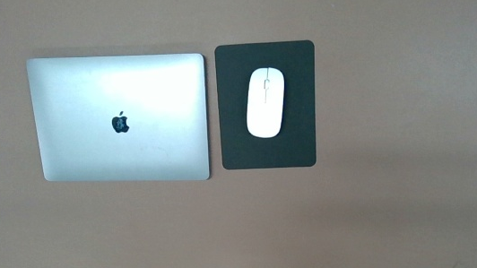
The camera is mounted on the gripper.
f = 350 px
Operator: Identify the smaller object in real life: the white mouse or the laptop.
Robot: the white mouse
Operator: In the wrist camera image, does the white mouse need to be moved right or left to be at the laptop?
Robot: left
